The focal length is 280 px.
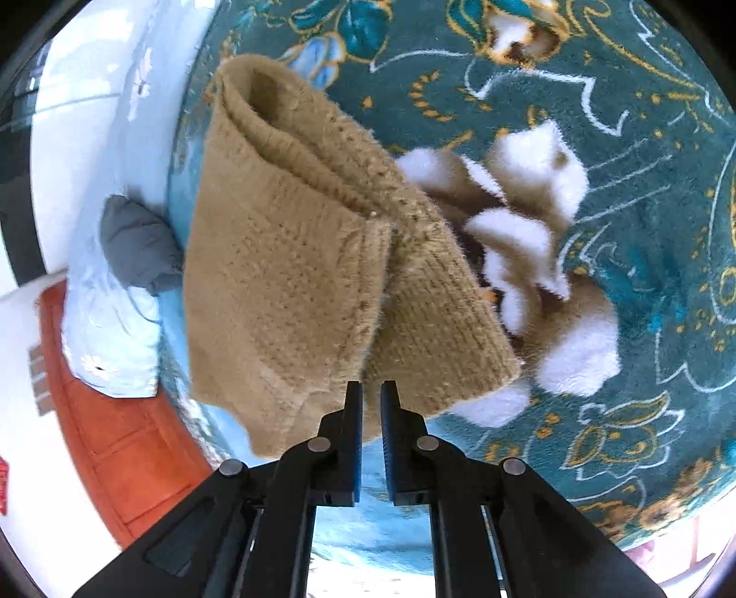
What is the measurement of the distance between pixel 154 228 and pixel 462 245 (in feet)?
1.562

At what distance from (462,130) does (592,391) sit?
151mm

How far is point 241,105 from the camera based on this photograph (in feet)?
0.464

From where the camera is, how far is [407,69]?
11.1 centimetres

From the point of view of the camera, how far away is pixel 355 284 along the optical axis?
0.442 ft

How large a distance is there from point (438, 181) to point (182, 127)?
0.397 metres

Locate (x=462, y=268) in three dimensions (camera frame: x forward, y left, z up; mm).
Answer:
(115, -40, 18)

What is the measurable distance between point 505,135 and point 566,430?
0.163m

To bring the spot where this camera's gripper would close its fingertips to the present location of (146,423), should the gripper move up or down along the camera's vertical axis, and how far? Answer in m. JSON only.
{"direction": "down", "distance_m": 0.413}

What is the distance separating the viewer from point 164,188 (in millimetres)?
351

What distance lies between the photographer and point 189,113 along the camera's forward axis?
262 mm

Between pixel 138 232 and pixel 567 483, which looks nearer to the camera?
pixel 567 483

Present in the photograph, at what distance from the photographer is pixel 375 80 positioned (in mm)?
124

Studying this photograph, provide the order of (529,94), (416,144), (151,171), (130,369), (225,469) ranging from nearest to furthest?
(225,469) → (529,94) → (416,144) → (151,171) → (130,369)

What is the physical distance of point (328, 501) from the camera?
0.213 ft

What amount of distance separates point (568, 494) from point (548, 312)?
0.476ft

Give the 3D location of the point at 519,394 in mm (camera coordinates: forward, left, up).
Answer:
(140, -85, -47)

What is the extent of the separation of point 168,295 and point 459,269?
1.980 feet

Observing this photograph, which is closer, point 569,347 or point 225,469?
point 225,469

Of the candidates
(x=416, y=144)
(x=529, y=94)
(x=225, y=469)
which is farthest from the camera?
(x=416, y=144)

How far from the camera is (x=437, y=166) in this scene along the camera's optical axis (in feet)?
0.417

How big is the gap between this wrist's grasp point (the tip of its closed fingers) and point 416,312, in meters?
0.042

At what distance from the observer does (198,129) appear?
25.4 cm

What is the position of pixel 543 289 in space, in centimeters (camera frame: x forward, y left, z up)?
(11.7, -8.3, 1.1)

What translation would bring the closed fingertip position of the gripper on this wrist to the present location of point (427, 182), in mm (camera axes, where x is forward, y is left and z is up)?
(4, -29, 103)

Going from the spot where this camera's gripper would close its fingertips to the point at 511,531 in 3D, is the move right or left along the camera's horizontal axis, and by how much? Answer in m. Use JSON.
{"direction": "right", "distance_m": 0.032}

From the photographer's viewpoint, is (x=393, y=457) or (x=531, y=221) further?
(x=531, y=221)
